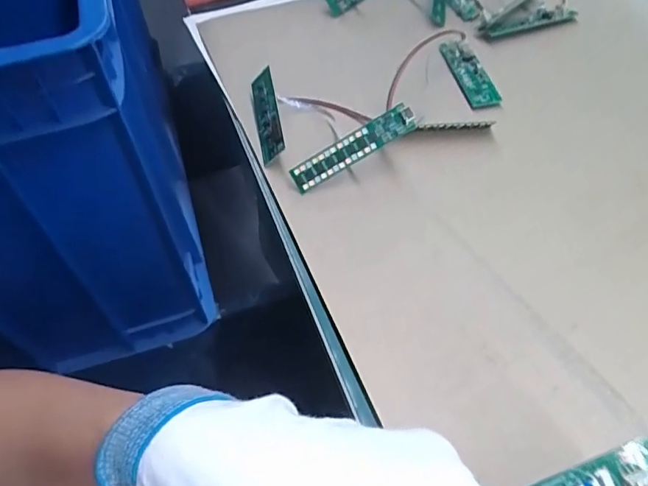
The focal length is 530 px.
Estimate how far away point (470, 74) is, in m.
0.389
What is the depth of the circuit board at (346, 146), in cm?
33.3
